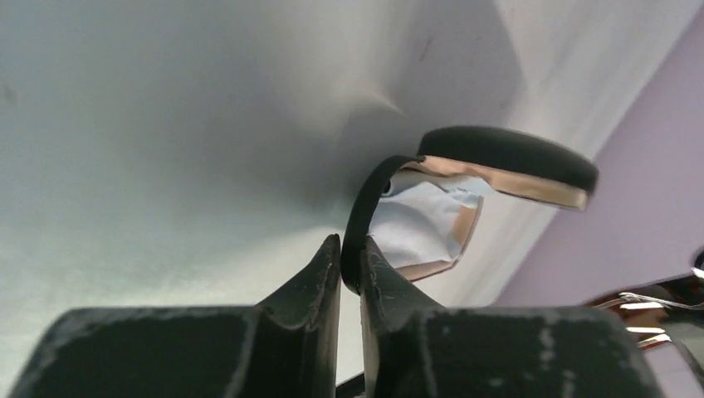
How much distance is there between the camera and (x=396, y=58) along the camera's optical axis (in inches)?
5.27

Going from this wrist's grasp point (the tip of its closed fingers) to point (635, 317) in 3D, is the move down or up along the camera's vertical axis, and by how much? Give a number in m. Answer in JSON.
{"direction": "down", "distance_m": 0.047}

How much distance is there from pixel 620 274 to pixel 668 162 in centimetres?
21.2

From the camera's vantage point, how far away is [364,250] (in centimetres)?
12.3

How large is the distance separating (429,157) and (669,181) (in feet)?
2.323

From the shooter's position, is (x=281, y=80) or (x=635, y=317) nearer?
(x=281, y=80)

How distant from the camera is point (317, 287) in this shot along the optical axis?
90 millimetres

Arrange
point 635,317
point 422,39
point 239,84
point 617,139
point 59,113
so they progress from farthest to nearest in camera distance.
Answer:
point 617,139
point 635,317
point 422,39
point 239,84
point 59,113

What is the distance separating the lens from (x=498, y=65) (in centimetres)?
19.4

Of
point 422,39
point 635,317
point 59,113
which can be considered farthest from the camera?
point 635,317

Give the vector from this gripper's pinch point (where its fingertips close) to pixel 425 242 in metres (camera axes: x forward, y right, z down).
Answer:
(0.035, 0.038, 0.004)

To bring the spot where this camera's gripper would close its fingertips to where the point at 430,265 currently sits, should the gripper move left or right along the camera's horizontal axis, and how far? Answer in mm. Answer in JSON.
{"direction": "right", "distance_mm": 44}

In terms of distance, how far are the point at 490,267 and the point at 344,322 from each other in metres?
0.314

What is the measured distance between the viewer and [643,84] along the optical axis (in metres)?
0.571

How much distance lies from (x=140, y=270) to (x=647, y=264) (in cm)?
77.9

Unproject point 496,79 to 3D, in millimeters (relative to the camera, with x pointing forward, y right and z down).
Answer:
(201, 81, -69)

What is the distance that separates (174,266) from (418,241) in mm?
110

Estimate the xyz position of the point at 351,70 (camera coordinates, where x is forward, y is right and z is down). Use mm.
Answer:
(122, -1, -45)

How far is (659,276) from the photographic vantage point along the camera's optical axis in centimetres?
60.9

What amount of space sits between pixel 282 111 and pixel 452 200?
0.329 ft

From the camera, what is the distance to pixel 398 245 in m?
0.167

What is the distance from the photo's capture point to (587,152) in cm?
54.0

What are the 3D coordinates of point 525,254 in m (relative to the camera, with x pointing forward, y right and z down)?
(0.653, 0.316, 0.099)

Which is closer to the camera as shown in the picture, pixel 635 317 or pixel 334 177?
pixel 334 177

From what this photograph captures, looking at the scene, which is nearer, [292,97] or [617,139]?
[292,97]

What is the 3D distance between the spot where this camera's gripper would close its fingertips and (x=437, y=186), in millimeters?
45

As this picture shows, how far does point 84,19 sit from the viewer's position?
2.65 inches
